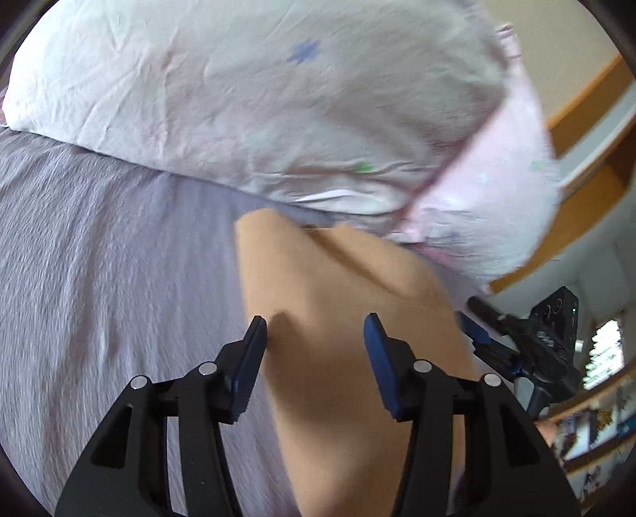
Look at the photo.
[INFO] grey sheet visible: Y
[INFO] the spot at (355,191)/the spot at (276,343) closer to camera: spot at (276,343)
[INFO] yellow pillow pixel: Not in this picture
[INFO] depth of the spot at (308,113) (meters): 0.156
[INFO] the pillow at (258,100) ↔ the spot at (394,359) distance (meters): 0.167
